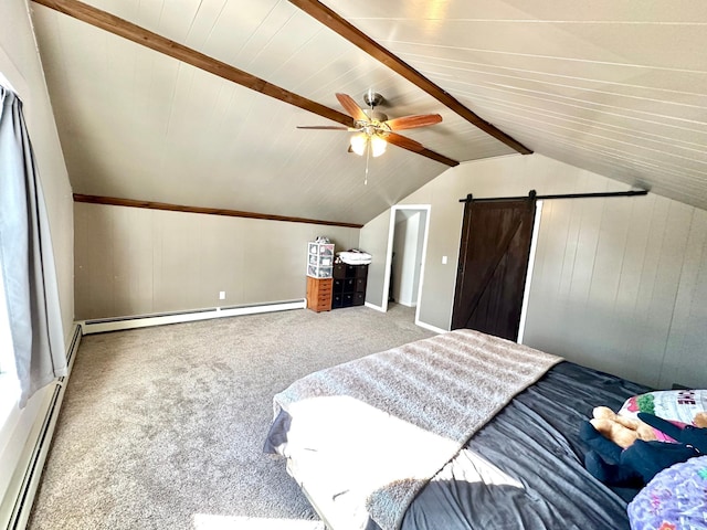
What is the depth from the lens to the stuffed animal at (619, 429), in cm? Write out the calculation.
Edges: (592, 416), (657, 439)
Real size across the view ≈ 31.6 cm
Size in the image = √((657 − 592)² + (439 − 416)²) = 69 px
Focal length ≈ 290 px
Depth = focal length × real size ÷ size in the image = 290 × 31.6 ÷ 69 = 132.8 cm
